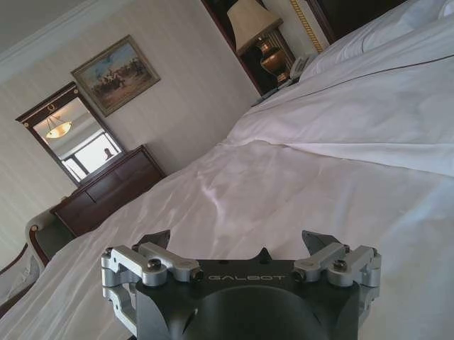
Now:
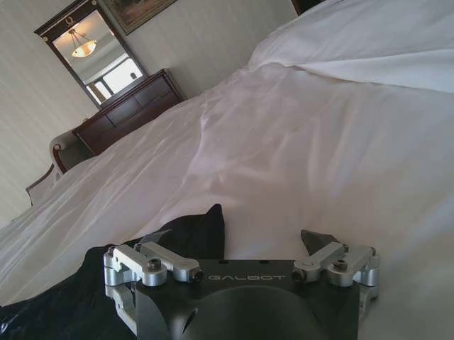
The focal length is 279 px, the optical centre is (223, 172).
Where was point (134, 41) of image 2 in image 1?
[112, 121]
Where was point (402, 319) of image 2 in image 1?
[401, 282]
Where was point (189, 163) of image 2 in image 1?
[214, 227]
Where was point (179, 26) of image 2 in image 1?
[155, 107]
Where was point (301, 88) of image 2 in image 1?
[293, 162]
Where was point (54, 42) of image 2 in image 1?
[34, 127]
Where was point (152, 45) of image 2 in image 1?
[130, 124]
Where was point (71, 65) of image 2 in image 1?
[50, 147]
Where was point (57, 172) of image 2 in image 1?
[33, 255]
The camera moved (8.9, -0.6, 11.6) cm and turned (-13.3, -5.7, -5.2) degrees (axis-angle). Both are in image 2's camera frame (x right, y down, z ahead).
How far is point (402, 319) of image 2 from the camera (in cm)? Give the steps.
In image 1: (401, 282)
Lens distortion: small
Without the rotation = (401, 282) rotated by (13.3, 5.7, 5.2) degrees = (420, 234)
Parallax in y = 234 - 319 = -85 px
Pixels from centre = 234 - 172 = 62 px
Depth = (focal length * move down - pixels from centre * move ahead) / parallax = (279 * (-0.6) - 62 * 11.6) / (-85) = (-167.4 - 719.2) / (-85) = -886.6 / (-85) = 10.4 cm
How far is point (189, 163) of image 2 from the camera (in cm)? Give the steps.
In image 1: (214, 227)
Lens distortion: small
Without the rotation = (214, 227) rotated by (13.3, 5.7, 5.2) degrees = (240, 162)
Parallax in x = 240 - 189 = 51 px
Pixels from centre = 240 - 223 = 17 px
Depth = (focal length * move right - pixels from centre * move ahead) / parallax = (279 * 8.9 - 17 * 11.6) / 51 = (2483.1 - 197.2) / 51 = 2285.9 / 51 = 44.8 cm
